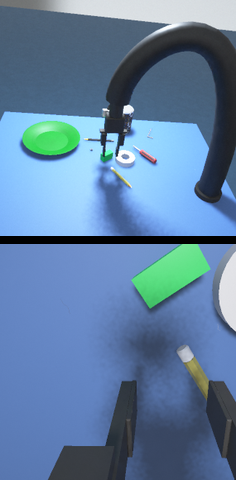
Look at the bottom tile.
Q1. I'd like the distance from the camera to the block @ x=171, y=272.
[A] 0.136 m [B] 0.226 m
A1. [A]

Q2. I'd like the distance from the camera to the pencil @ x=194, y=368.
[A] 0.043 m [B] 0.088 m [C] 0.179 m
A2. [C]

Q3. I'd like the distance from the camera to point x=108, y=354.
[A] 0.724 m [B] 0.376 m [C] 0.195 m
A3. [C]

